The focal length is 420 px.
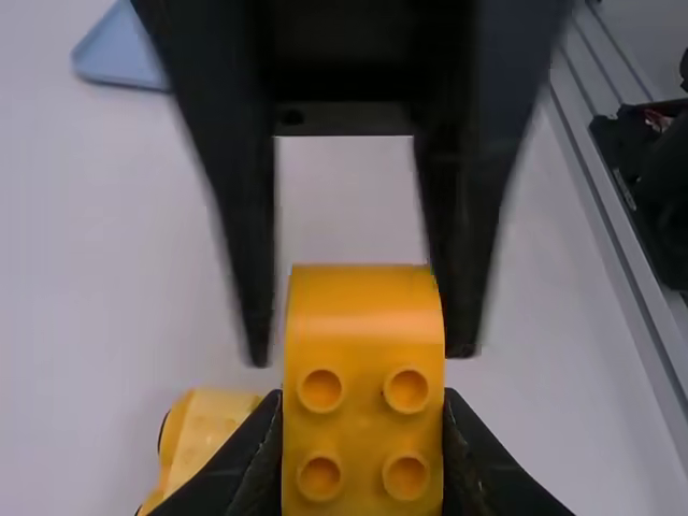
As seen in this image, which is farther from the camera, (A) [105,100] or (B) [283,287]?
(A) [105,100]

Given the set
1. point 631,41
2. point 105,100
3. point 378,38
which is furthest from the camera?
point 631,41

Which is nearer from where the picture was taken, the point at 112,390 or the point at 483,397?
the point at 112,390

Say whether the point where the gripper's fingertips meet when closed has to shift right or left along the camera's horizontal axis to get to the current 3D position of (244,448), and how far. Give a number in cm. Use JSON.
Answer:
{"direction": "left", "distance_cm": 1.8}

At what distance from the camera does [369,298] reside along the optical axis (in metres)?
0.089

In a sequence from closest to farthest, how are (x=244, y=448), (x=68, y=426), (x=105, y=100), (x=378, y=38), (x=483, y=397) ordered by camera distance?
(x=244, y=448)
(x=378, y=38)
(x=68, y=426)
(x=483, y=397)
(x=105, y=100)

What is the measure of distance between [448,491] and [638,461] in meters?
0.270

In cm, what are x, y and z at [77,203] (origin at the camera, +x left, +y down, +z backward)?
(22.2, -4.7, -33.6)

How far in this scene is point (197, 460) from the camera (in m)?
0.204

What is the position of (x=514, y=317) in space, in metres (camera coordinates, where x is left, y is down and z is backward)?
(-0.125, 0.043, -0.325)

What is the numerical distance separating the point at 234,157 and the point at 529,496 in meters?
0.071

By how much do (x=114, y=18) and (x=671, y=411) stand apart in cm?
67.5

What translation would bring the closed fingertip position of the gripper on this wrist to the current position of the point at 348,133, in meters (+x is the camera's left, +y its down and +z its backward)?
(0.002, -0.077, -0.043)

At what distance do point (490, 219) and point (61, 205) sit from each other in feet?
1.184

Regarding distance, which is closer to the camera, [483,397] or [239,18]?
[239,18]

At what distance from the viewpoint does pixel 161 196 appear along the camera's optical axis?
1.152 feet

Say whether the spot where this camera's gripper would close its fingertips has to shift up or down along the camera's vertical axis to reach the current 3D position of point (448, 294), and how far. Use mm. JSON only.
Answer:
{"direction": "up", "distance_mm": 27}

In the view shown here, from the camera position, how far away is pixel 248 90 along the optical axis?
0.077 metres

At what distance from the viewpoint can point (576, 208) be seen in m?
0.406

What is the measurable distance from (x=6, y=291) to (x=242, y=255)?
11.73 inches

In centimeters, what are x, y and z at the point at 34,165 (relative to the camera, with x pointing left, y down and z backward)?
(27.1, -8.3, -35.4)

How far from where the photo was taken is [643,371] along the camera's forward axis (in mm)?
311

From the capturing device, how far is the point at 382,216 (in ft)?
1.209

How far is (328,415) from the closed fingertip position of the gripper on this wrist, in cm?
1.4

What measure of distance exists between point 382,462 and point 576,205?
15.78 inches

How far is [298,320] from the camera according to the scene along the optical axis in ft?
0.280

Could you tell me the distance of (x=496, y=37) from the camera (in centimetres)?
7.7
